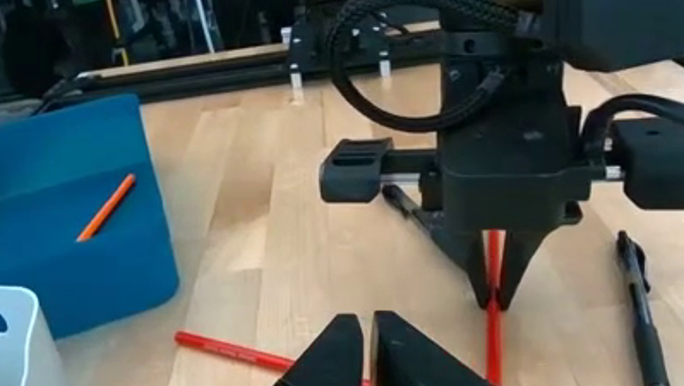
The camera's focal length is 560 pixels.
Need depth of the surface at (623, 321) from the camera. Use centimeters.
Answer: The surface at (623, 321) sits about 30.8 cm away.
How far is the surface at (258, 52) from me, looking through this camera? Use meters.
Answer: Close to 0.782 m.
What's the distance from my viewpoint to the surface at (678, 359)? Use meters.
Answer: Close to 0.281 m.
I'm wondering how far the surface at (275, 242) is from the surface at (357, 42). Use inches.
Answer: roughly 14.3 in
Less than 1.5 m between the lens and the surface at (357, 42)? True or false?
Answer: True
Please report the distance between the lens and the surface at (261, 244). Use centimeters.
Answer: Roughly 40.8 cm from the viewpoint.
